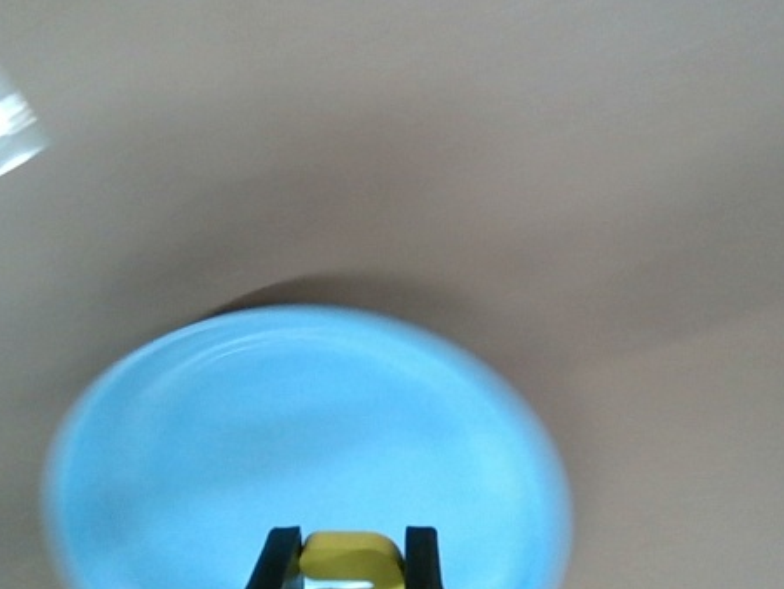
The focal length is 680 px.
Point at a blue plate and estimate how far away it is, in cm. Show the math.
Pixel: (314, 417)
Edge pixels: (46, 482), (560, 463)
Apparent size = sqrt((560 - 46)^2 + (482 - 463)^2) = 514 px
Actual size: about 20.4 cm
Distance = focal length * actual size / apparent size = 680 * 20.4 / 514 = 27.0 cm
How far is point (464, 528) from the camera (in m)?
0.281
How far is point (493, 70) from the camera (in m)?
0.223
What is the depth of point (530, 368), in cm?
26.4
